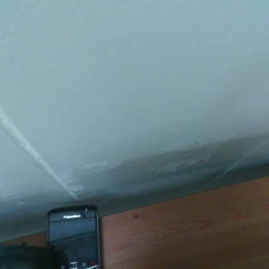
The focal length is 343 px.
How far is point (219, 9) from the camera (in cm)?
16.1
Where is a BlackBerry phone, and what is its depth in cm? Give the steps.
Position in the image: (73, 238)
Opposite edges: (47, 240), (98, 238)
Size in the image = √((98 - 47)² + (240 - 238)²) = 51 px
Actual size ≈ 5.7 cm
Distance = focal length · actual size / size in the image = 343 · 5.7 / 51 = 38.3 cm
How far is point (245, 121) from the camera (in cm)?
31.6
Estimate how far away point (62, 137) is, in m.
0.249
